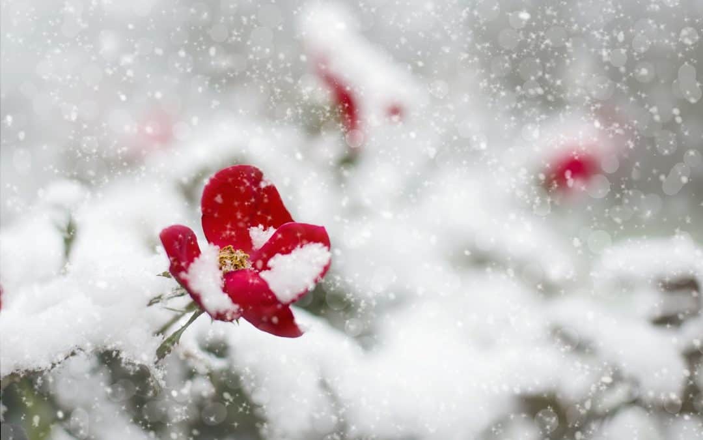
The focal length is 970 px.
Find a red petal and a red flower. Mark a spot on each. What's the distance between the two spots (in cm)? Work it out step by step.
Red petal: pixel (239, 206), depth ≈ 32.5 cm
Red flower: pixel (247, 253), depth ≈ 33.5 cm
Difference in the image plane ≈ 1.6 cm
Depth difference = 33.5 - 32.5 = 1.0 cm
Distance = sqrt(difference in the image plane^2 + depth difference^2) = sqrt(1.6^2 + 1.0^2) = 1.9 cm
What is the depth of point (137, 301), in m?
0.33
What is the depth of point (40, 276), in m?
0.42
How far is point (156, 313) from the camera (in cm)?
33.4
